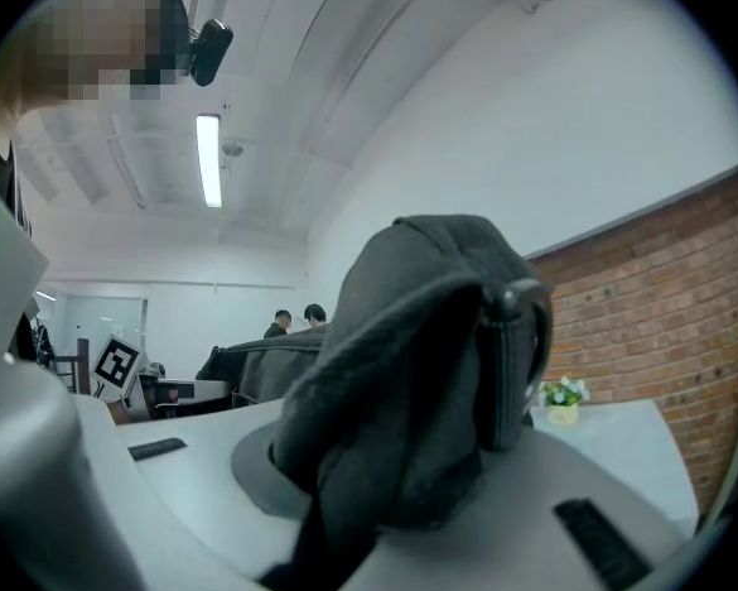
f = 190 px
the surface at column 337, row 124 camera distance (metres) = 1.4
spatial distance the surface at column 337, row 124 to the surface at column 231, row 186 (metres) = 1.6
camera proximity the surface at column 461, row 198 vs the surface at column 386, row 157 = surface at column 461, row 198
